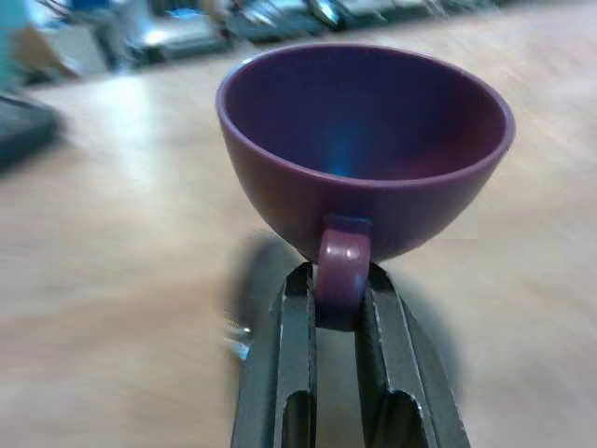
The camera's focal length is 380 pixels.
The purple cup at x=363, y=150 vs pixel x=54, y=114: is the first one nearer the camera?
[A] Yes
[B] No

[A] Yes

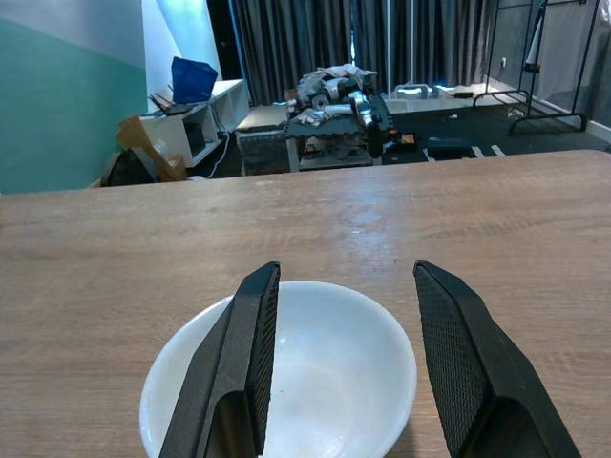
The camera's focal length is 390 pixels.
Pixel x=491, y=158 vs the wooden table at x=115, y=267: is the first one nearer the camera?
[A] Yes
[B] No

[B] No

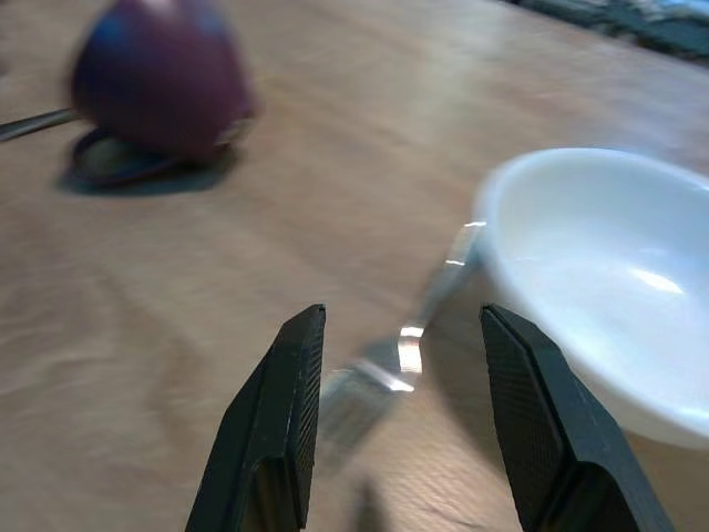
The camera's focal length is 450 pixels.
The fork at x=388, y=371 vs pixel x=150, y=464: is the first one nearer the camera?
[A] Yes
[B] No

[B] No

